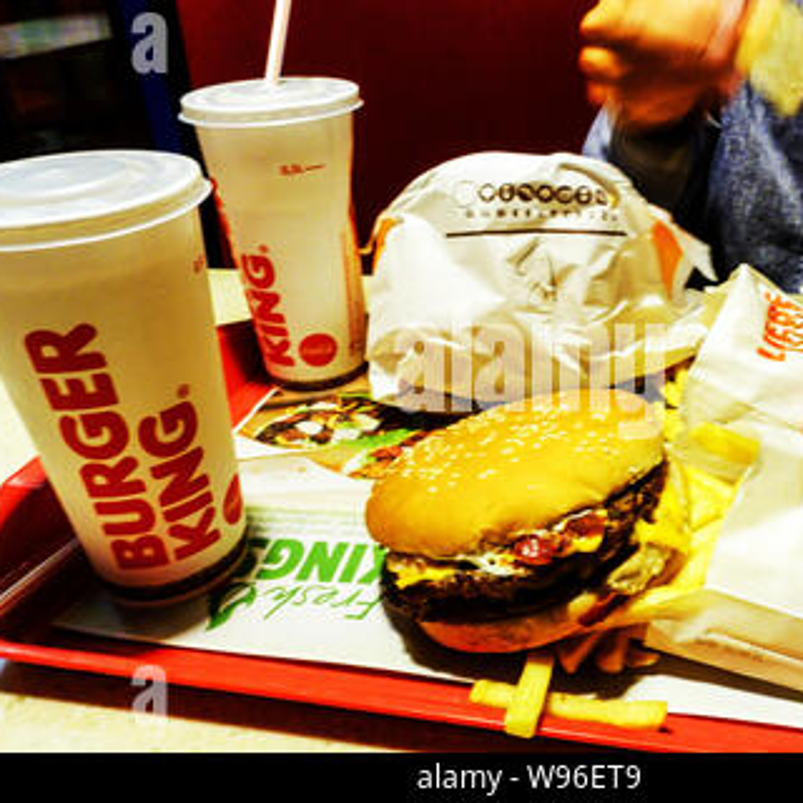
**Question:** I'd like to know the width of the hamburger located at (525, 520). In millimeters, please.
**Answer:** From the image, the width of the hamburger located at (525, 520) is estimated at 113mm.

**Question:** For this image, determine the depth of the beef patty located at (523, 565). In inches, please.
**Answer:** The range from the camera to the beef patty located at (523, 565) is 13.1in.

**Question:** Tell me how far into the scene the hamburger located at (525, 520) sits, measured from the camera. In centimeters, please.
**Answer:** The hamburger located at (525, 520) has a depth from the camera of 34.0cm.

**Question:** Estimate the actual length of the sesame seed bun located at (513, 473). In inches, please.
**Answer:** At full length, the sesame seed bun located at (513, 473) measures close to 4.7in.

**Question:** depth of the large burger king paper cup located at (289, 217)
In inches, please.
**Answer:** The large burger king paper cup located at (289, 217) has a depth from the camera of 17.8in.

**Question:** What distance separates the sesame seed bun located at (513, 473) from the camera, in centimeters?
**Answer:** The sesame seed bun located at (513, 473) sits 35.8cm from the camera.

